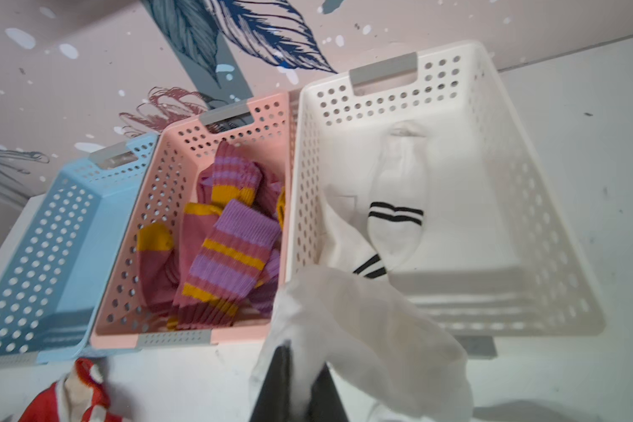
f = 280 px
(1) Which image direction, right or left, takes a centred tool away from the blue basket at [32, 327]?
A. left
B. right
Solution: B. right
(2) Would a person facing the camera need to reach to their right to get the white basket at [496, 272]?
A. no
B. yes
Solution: A. no
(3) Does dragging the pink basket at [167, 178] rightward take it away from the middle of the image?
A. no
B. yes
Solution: A. no
